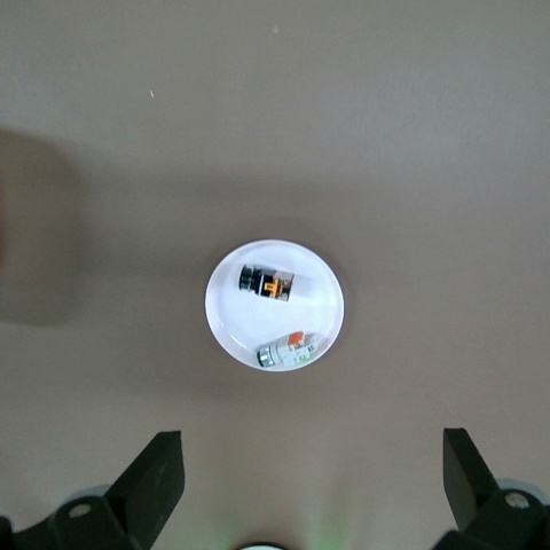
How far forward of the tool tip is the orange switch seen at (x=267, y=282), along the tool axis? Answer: 40 centimeters
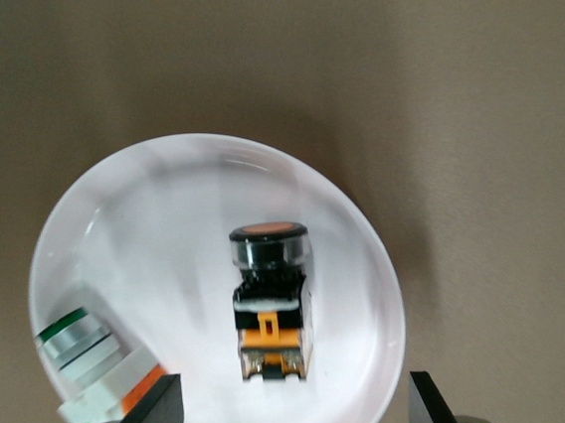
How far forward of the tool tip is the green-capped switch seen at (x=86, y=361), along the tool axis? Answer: 2 centimeters
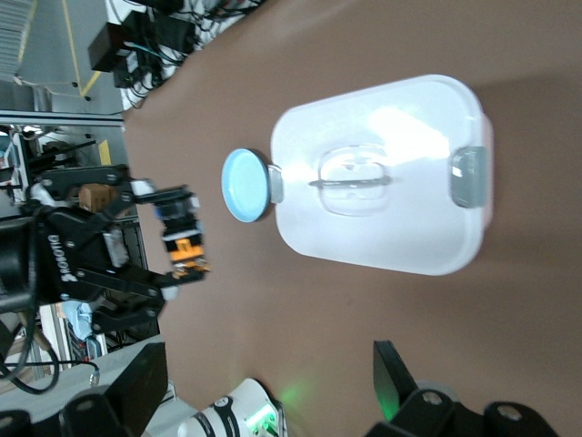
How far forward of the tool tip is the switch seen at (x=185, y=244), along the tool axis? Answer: 18 centimeters
